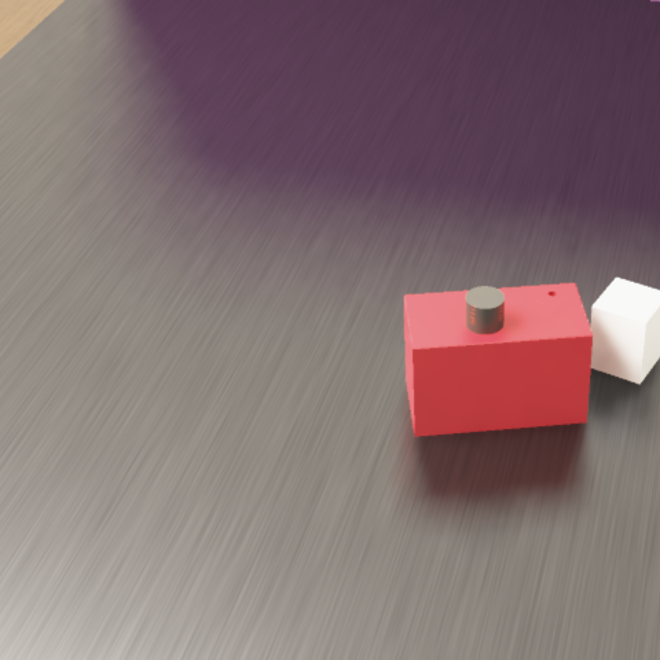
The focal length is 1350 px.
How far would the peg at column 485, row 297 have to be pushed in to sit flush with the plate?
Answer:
0.7 in
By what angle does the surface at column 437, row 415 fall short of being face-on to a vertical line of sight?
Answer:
90°
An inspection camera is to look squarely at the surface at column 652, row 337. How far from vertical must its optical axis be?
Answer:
90°
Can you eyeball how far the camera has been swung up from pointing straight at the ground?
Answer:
54°
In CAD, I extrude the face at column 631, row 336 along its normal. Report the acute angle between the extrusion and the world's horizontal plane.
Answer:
0°
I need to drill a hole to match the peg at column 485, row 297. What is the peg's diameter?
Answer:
0.8 in
